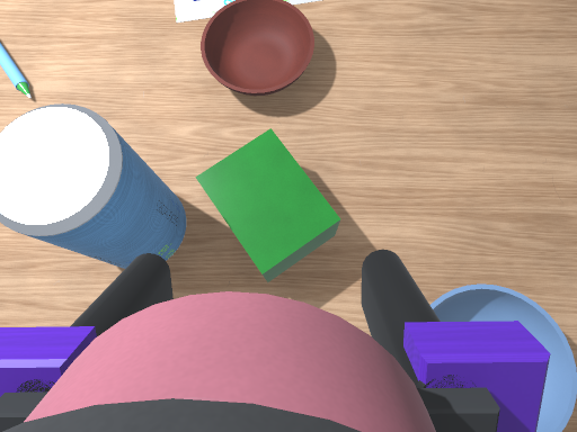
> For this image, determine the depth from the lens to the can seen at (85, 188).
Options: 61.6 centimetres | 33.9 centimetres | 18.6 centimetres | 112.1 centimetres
18.6 centimetres
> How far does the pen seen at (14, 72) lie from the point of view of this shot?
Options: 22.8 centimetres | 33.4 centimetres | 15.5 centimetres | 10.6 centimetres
33.4 centimetres
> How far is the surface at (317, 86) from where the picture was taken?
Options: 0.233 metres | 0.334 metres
0.334 metres
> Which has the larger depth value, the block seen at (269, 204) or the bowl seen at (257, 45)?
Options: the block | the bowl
the bowl
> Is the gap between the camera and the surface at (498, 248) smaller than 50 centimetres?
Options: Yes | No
Yes
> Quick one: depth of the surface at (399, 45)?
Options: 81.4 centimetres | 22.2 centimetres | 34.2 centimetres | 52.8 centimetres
34.2 centimetres
